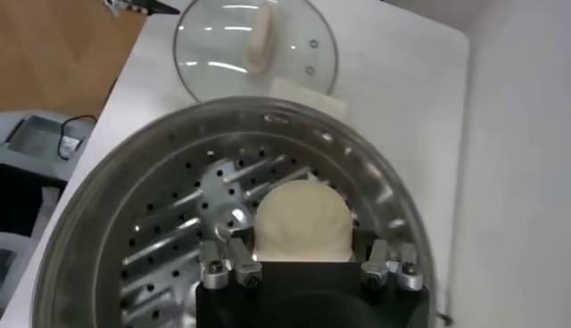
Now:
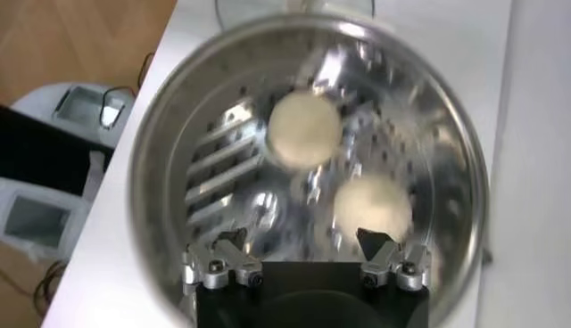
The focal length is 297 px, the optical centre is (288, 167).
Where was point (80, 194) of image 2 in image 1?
[29, 234]
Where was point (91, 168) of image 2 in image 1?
[43, 204]
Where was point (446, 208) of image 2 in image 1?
hidden
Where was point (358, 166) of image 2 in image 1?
hidden
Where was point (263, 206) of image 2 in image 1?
hidden
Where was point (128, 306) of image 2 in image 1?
out of view
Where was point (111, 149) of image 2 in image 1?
[64, 185]
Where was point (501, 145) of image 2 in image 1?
[462, 199]
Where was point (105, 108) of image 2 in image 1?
[64, 138]
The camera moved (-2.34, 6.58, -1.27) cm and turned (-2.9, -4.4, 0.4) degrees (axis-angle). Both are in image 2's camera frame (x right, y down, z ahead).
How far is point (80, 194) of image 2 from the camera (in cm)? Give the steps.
In image 1: (29, 234)
Lens distortion: small
Corrected for the turn = (29, 234) rotated by (2.9, 4.4, -0.4) degrees = (69, 216)
Parallax in y = 216 - 194 = 22 px
Pixels from centre = 216 - 167 = 49 px
Depth = (focal length · move down - pixels from centre · move ahead) / parallax = (297 · 6.58 - 49 · (-1.27)) / 22 = (1954.26 - (-62.23)) / 22 = 2016.49 / 22 = 91.7 cm
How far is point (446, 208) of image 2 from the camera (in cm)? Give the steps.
In image 1: hidden, so can't triangulate
Depth ≈ 27.9 cm
